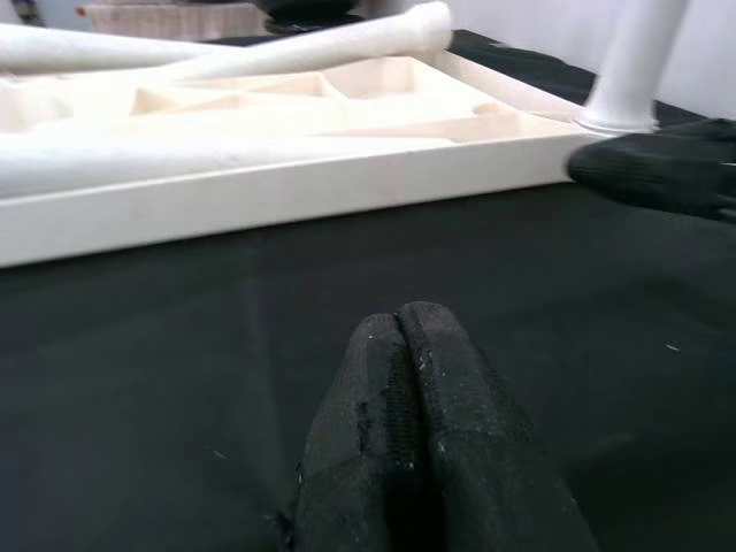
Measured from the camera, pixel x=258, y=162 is 25.8 centimetres away.
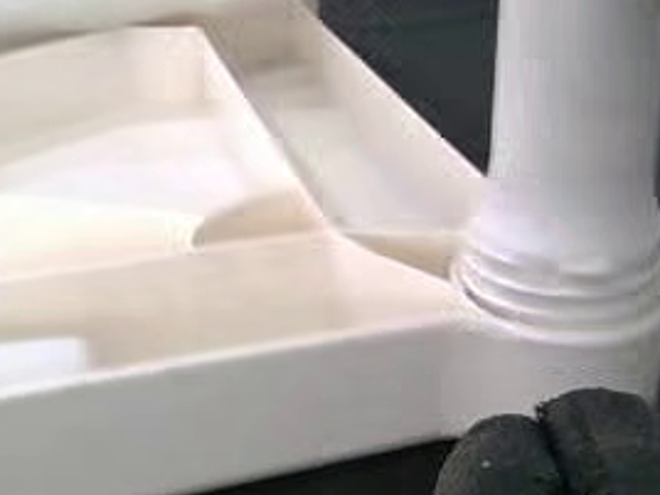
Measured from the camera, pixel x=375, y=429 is 23.4 centimetres away.
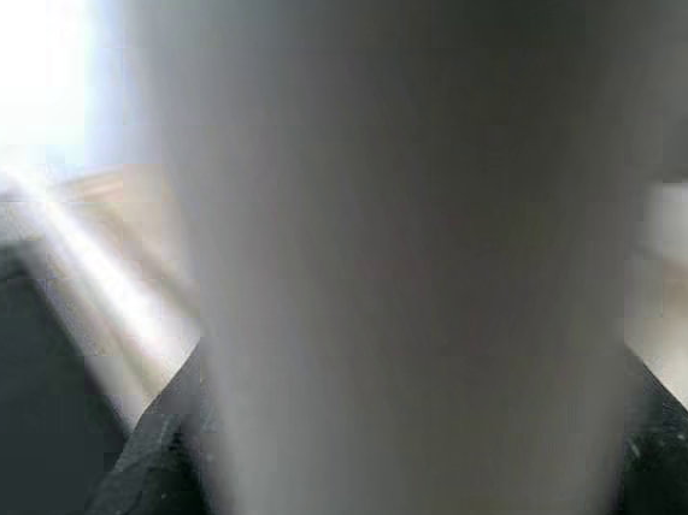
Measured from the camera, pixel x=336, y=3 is 4.5 centimetres away.
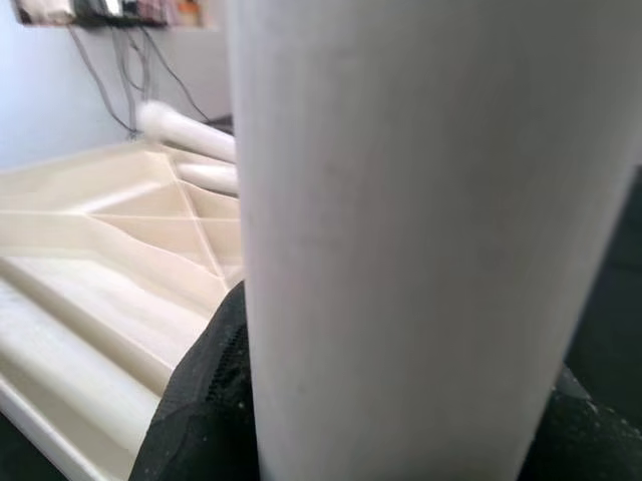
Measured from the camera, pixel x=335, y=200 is 4.8 centimetres away.
